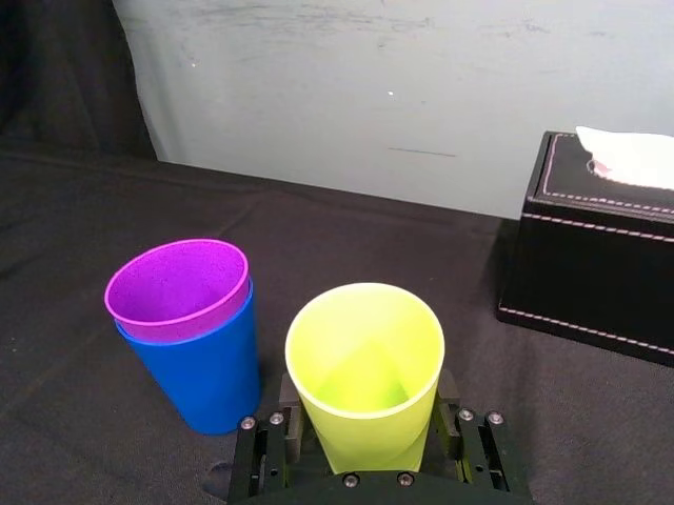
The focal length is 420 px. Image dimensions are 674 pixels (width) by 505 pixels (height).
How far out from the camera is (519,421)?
0.226 m

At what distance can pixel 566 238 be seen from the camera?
0.235 metres

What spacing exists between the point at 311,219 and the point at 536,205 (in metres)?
0.232

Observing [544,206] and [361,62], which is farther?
[361,62]

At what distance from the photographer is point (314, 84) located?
2.282ft

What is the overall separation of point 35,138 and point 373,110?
0.615 metres

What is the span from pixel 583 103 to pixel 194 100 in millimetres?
689

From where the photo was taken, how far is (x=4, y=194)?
0.505m

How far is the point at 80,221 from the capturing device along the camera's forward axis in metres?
0.440

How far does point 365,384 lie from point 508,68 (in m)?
0.525

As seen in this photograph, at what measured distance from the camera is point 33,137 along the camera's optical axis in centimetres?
74.5

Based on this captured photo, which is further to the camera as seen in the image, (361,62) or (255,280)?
(361,62)

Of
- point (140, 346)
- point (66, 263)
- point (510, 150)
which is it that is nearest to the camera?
point (140, 346)

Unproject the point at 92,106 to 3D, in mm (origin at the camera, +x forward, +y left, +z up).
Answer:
(768, 466, 286)

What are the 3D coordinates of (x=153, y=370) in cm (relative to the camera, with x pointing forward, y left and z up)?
(19.0, 8.7, -5.2)

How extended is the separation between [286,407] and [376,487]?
0.055m

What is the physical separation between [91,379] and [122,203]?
26.4 centimetres

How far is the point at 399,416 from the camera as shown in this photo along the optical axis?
0.142 meters

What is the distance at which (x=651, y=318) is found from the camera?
238 millimetres

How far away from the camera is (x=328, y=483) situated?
0.116m

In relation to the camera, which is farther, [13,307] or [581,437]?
[13,307]

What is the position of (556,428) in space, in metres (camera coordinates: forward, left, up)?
(0.221, -0.116, -0.091)

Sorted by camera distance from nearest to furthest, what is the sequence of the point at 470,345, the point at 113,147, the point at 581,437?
the point at 581,437 → the point at 470,345 → the point at 113,147
